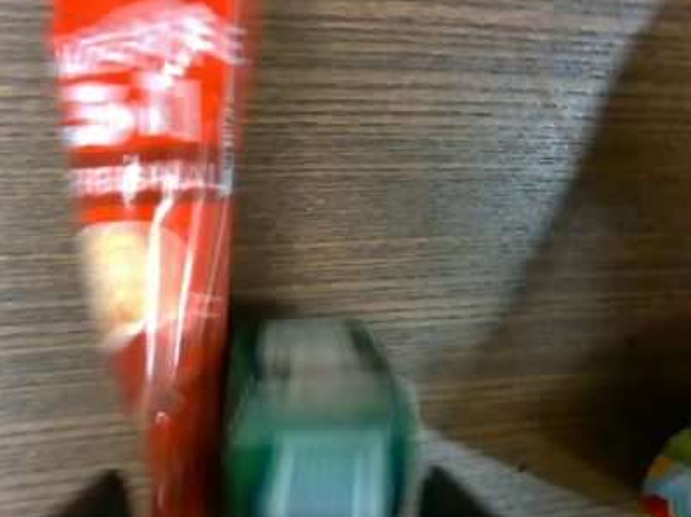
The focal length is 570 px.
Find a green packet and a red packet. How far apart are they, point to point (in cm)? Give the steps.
Green packet: at (320, 403), depth ~ 8.7 cm
Red packet: at (150, 40), depth ~ 7.1 cm
Offset in the image plane ~ 5.4 cm
Depth offset = 8.7 - 7.1 = 1.6 cm
Total distance = sqrt(offset in the image plane**2 + depth offset**2) = sqrt(5.4**2 + 1.6**2) = 5.6 cm
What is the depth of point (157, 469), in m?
0.089
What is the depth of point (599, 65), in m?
0.110
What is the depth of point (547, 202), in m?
0.118
